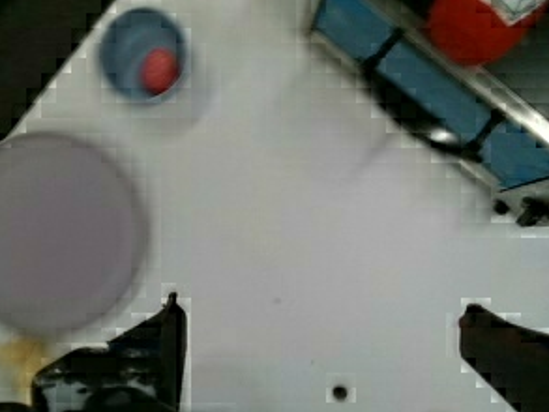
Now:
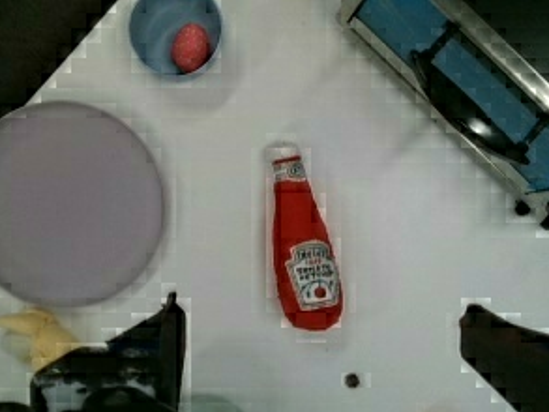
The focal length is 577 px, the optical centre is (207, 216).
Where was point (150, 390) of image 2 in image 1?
on the gripper
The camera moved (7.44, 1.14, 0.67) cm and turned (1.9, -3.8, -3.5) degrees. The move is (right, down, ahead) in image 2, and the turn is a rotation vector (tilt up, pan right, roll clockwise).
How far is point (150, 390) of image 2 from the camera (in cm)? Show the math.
Same point in image 1: it moves with the camera, so can't triangulate
Depth ≈ 10.9 cm
